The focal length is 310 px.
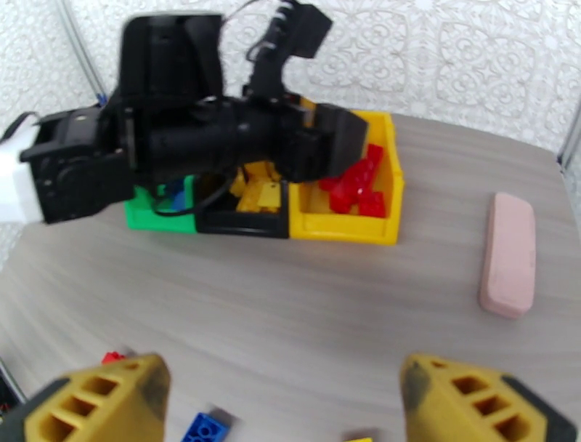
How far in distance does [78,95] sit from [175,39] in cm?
79.4

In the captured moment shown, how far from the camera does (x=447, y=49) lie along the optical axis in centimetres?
38.5

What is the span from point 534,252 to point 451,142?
244 mm

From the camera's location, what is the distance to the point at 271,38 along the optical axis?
197mm

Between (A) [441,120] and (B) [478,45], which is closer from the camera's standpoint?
(B) [478,45]

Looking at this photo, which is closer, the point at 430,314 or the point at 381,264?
the point at 430,314

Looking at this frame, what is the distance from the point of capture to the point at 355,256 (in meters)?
0.347

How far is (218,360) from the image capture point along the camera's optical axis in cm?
29.6

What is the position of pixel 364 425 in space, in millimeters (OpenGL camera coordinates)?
(72, -192, -233)

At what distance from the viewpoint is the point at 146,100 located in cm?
15.7

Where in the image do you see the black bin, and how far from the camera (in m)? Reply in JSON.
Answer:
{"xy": [239, 222], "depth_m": 0.353}

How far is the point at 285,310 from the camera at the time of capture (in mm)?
321

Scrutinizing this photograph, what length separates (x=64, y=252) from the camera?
1.408 feet

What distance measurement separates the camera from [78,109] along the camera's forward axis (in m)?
0.161

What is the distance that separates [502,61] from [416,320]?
0.445 meters

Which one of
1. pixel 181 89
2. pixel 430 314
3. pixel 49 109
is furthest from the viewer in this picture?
pixel 49 109

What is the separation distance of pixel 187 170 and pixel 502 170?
1.504ft

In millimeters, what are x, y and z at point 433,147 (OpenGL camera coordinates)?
(234, 122, -435)
